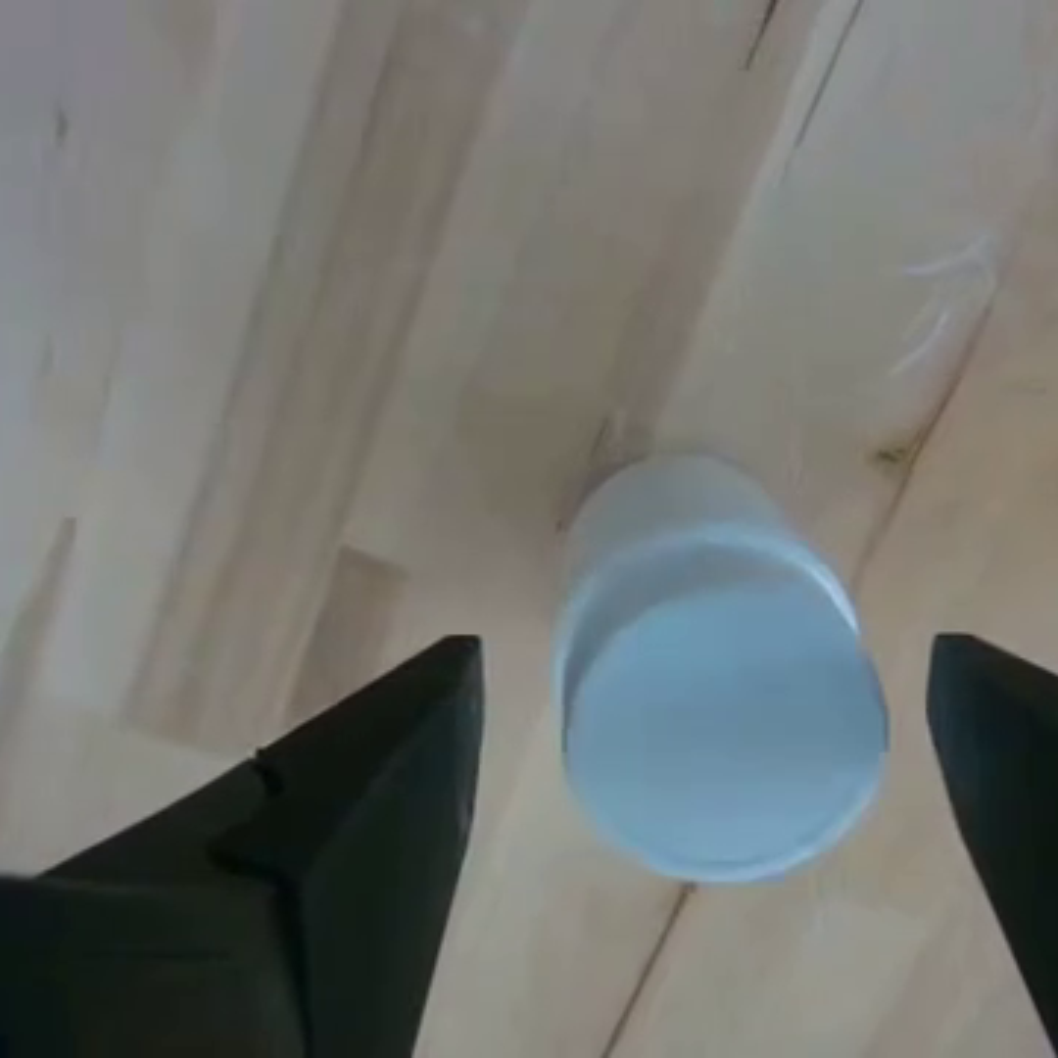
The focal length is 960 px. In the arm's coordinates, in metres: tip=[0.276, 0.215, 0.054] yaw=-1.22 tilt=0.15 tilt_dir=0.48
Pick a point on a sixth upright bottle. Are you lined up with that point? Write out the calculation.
Sixth upright bottle: pixel (718, 706)
Spot straight below the gripper: (732, 686)
Error right in the image ≈ -0.002 m
Error up in the image ≈ 0.000 m
Image right, in the arm's axes = (cos(yaw), sin(yaw)) = (cos(-1.22), sin(-1.22)) = (0.344, -0.939)
Image up, in the arm's axes = (-sin(yaw), cos(yaw)) = (0.939, 0.344)
Move = error right · image right + error up · image up = -0.002 · (0.344, -0.939) + 0.000 · (0.939, 0.344) = (-0.001, 0.002) m
New position = tip + move = (0.276, 0.215) + (-0.001, 0.002) = (0.275, 0.217) m
Length of the move = √((-0.001)² + 0.002²) = 0.002 m
Lined up (within 0.02 m)? 0.002 < 0.02, so yes
